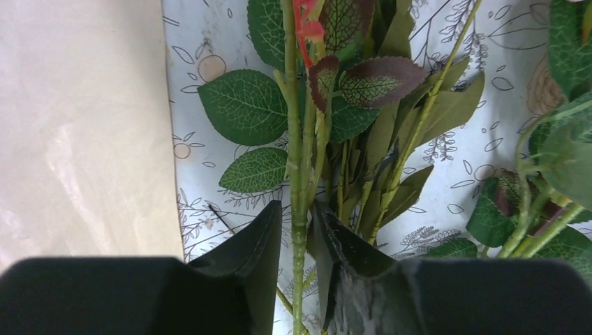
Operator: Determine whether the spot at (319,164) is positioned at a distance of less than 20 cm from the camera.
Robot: Yes
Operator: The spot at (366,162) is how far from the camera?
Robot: 13.2 cm
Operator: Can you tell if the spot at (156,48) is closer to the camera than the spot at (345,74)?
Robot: No
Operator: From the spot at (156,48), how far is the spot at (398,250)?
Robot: 15.5 cm
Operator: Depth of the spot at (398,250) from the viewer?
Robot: 16.5 cm
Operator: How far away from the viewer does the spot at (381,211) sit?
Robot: 14.5 cm
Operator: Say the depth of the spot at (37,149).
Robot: 14.7 cm
